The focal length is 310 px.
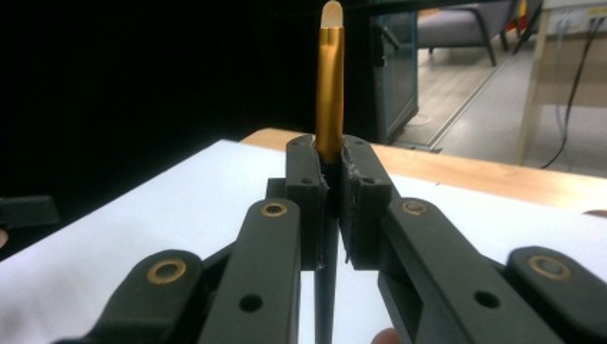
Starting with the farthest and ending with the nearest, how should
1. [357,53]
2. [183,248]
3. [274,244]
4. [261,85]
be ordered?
[261,85], [357,53], [183,248], [274,244]

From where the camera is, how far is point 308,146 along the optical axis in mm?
104

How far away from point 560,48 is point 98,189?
1.686m

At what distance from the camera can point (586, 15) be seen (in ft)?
3.410

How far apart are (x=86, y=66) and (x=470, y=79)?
2754 millimetres

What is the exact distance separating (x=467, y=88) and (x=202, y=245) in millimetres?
2707

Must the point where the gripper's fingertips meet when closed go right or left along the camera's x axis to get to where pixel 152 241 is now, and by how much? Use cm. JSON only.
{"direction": "left", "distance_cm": 18.5}

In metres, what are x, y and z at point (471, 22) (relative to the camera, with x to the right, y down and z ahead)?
(1.507, -1.337, 2.759)

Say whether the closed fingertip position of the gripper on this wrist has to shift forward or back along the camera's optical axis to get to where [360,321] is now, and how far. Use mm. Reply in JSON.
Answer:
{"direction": "forward", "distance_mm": 119}

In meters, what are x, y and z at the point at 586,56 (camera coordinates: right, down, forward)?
(0.991, -0.404, 1.084)

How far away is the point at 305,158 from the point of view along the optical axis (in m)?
0.095

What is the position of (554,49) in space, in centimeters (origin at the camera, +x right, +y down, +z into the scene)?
(92.4, -44.9, 113.3)

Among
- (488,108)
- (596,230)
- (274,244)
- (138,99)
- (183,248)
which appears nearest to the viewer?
(274,244)

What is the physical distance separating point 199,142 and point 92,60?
0.475 metres

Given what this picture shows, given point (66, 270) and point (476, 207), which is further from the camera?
point (66, 270)

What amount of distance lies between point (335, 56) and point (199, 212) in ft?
1.125

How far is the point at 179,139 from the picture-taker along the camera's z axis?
1.236m

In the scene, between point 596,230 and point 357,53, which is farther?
point 357,53

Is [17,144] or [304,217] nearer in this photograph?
[304,217]

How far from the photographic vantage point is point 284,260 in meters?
0.059

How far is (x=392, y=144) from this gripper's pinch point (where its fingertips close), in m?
1.900

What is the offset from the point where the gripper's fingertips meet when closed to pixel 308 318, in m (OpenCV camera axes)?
(-0.005, 0.107, 0.127)

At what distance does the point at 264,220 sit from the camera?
7.0 centimetres

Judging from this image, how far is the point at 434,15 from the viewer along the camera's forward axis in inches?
118.81

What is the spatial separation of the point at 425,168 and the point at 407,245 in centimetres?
38.9

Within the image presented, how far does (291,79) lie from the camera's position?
4.851 ft

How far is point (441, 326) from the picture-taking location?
5.2 centimetres
